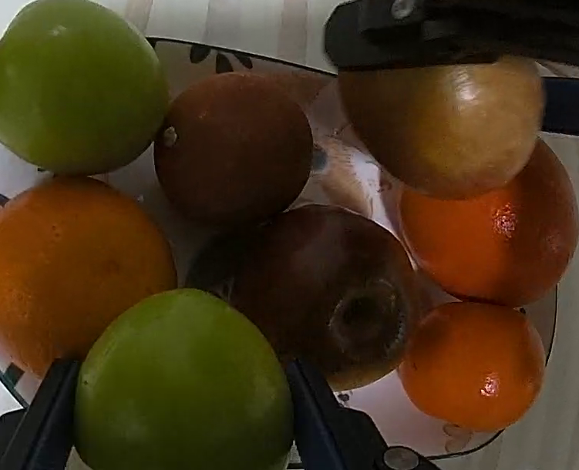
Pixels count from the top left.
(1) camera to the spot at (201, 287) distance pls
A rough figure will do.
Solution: The spot at (201, 287) is at a depth of 18 centimeters.
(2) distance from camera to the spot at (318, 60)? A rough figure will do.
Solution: Measured from the camera, the spot at (318, 60) is 23 centimeters away.
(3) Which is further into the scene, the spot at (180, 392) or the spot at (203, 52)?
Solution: Between the spot at (180, 392) and the spot at (203, 52), the more distant from the lens is the spot at (203, 52).
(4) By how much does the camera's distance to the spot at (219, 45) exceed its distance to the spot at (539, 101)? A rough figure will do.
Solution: From the viewpoint, the spot at (219, 45) is farther than the spot at (539, 101) by approximately 9 centimeters.
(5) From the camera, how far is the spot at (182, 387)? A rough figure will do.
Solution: The spot at (182, 387) is at a depth of 9 centimeters.
